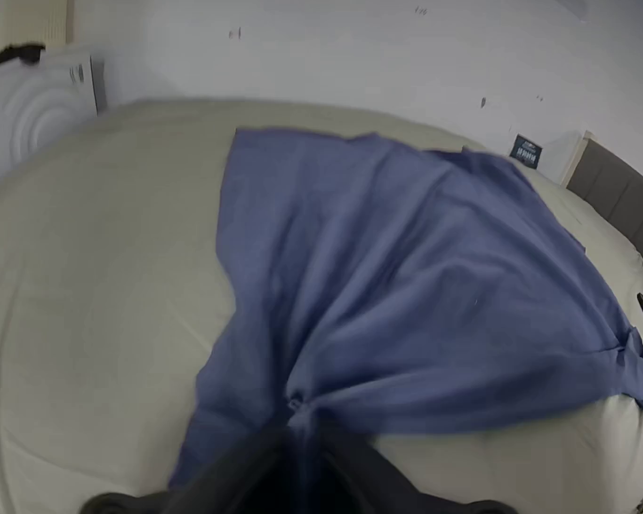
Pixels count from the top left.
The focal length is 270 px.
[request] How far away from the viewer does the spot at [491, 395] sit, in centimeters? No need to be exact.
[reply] 13 cm
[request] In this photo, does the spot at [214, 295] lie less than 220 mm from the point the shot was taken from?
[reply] Yes
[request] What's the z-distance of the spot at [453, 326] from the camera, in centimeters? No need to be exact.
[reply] 17 cm
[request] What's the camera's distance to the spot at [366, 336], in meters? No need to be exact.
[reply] 0.15 m
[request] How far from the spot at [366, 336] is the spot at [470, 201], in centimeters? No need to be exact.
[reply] 24 cm
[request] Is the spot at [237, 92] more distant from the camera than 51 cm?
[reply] Yes
